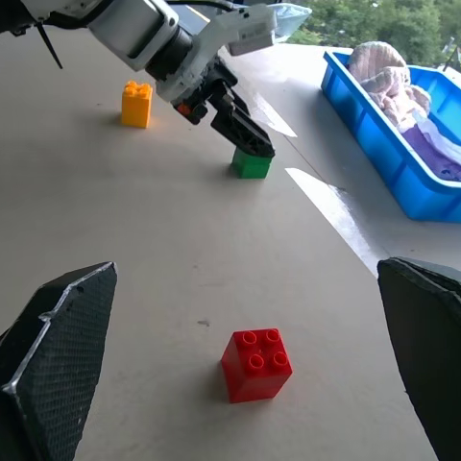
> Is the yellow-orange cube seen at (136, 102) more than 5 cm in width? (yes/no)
No
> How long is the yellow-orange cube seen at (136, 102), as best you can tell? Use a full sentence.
From one end to the other, the yellow-orange cube seen at (136, 102) is roughly 4.6 cm.
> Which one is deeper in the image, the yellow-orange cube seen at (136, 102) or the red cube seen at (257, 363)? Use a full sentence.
Of the pair the red cube seen at (257, 363) and the yellow-orange cube seen at (136, 102), the one farther out is the yellow-orange cube.
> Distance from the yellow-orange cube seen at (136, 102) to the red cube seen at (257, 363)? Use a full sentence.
The distance from the red cube seen at (257, 363) to the yellow-orange cube seen at (136, 102) is 30.2 cm.
